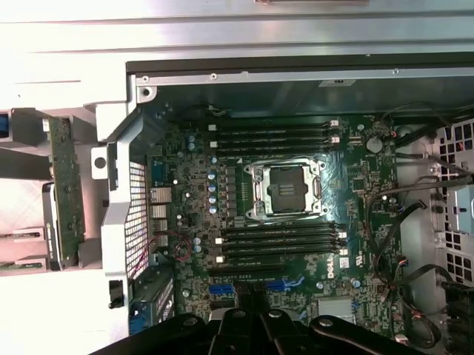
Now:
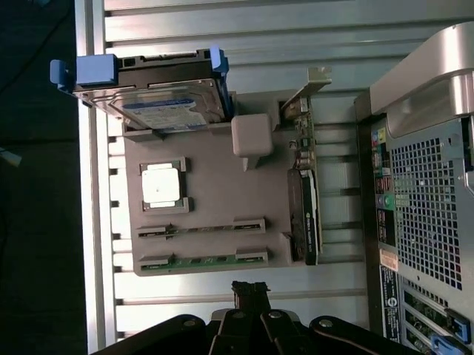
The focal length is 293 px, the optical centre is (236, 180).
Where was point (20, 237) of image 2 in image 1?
out of view
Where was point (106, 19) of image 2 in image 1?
out of view
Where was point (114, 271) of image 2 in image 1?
out of view
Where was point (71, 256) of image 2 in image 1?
out of view
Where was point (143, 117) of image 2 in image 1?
out of view
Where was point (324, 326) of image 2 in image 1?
on the gripper
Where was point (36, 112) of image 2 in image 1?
out of view
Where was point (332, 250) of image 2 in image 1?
hidden
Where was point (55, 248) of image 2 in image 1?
out of view
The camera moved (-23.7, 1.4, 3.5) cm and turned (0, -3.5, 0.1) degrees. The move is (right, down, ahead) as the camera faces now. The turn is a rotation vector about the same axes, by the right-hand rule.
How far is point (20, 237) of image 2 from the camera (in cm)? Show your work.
Same point in image 1: out of view, so can't triangulate
Depth ≈ 122.9 cm
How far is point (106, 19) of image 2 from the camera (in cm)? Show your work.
Same point in image 1: out of view, so can't triangulate
Depth ≈ 36.5 cm
